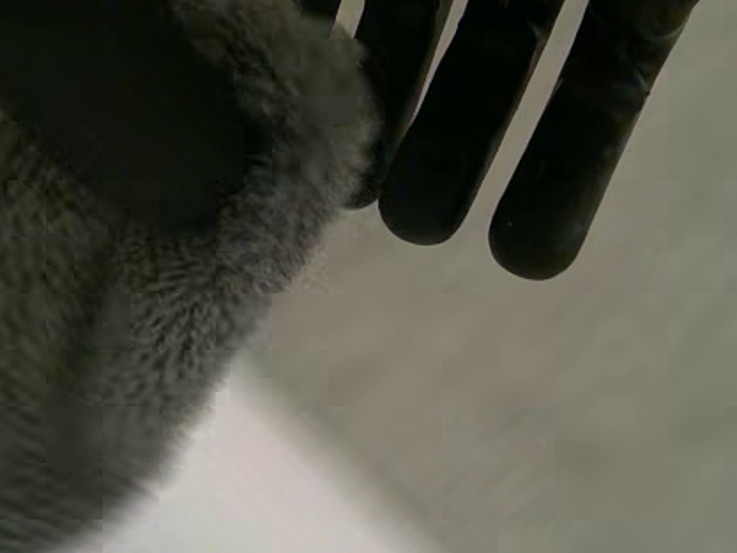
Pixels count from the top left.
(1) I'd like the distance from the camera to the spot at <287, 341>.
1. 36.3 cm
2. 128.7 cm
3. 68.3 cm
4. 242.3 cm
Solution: 3. 68.3 cm
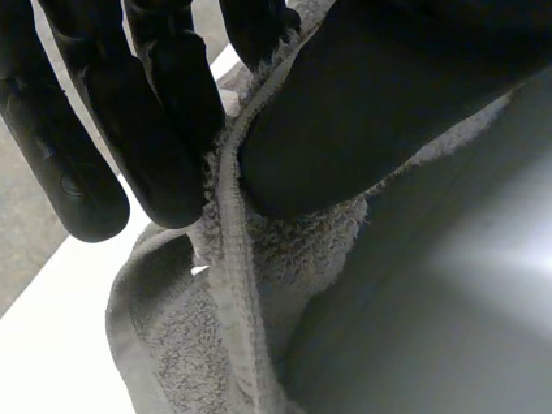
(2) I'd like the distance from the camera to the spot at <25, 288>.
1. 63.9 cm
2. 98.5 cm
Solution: 1. 63.9 cm
